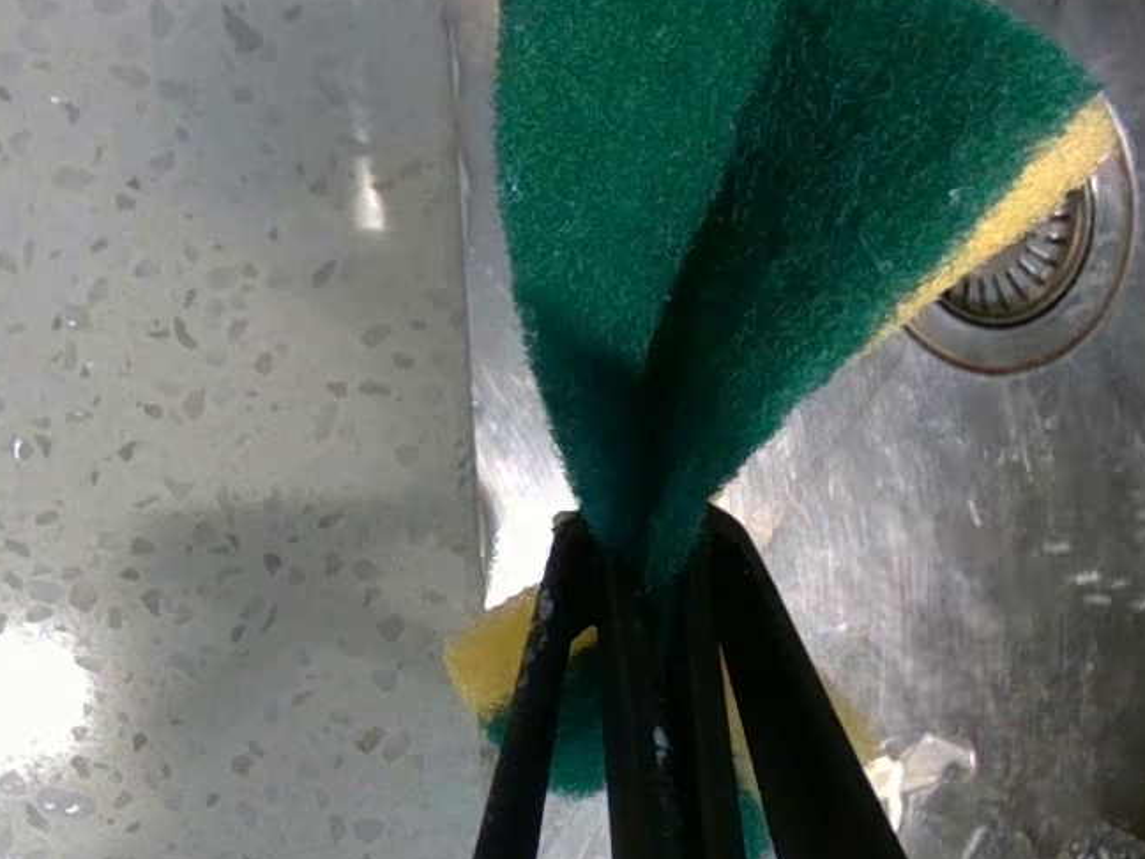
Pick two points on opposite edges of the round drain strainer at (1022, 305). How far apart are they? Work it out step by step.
Real span ≈ 9.5 cm
Edges: (954, 365), (1133, 210)
Span in the image = √((1133 - 954)² + (365 - 210)²) = 237 px
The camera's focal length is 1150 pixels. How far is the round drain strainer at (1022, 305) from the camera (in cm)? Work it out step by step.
Distance = focal length × real span / span in the image = 1150 × 9.5 / 237 = 46.1 cm
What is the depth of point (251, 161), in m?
0.15
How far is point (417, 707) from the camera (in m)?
0.17
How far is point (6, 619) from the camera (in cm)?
14.9
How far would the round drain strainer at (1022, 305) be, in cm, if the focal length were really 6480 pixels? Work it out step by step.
Distance = focal length × real span / span in the image = 6480 × 9.5 / 237 = 259.7 cm
